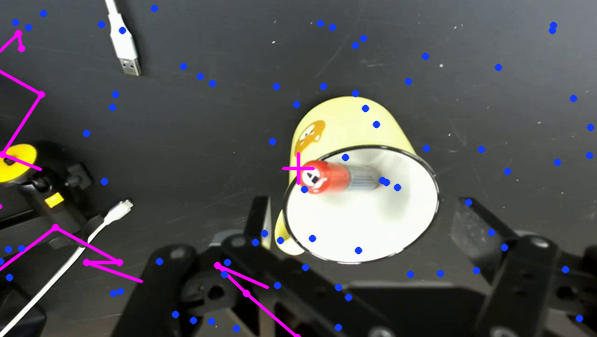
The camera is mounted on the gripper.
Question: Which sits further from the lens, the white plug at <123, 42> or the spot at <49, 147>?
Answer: the spot at <49, 147>

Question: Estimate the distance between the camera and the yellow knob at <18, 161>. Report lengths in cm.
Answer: approx. 24.4cm

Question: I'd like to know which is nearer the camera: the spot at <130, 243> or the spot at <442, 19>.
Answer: the spot at <442, 19>

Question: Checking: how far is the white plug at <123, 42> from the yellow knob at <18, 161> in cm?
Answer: approx. 11.6cm

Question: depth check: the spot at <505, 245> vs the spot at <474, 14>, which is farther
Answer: the spot at <474, 14>

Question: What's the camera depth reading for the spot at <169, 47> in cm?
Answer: approx. 23.7cm

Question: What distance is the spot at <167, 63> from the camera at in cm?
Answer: approx. 24.3cm

